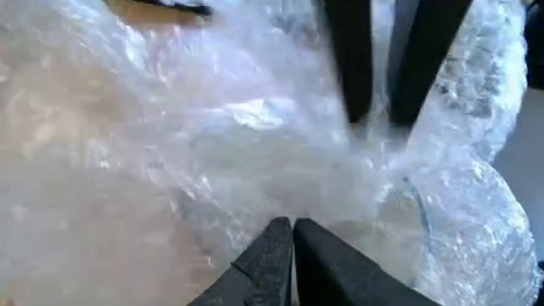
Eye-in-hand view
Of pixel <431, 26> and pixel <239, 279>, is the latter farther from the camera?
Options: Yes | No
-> No
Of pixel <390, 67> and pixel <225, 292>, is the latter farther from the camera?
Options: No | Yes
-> No
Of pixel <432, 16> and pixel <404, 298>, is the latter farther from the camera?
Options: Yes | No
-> No
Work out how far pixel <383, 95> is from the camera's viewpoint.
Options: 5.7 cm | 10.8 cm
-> 10.8 cm
